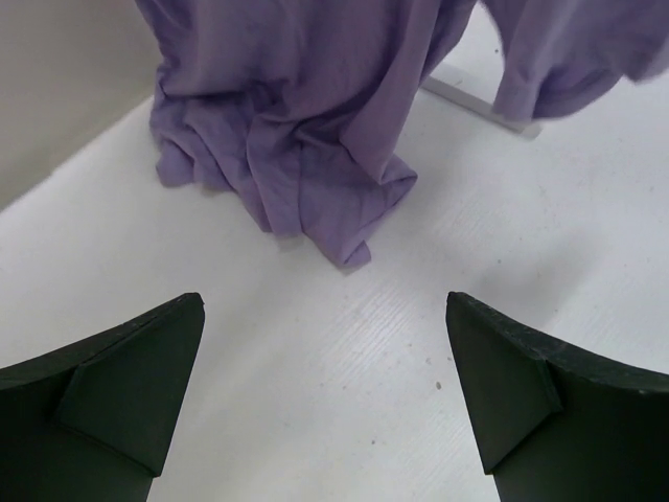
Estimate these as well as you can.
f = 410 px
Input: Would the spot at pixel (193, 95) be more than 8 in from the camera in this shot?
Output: Yes
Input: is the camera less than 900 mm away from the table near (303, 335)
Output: Yes
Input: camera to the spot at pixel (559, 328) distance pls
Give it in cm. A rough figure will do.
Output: Its depth is about 35 cm.
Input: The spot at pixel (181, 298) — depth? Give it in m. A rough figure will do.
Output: 0.14 m.
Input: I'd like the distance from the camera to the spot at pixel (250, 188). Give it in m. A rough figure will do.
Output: The spot at pixel (250, 188) sits about 0.42 m away.
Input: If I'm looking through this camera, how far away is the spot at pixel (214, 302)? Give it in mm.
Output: I'd say 396 mm.
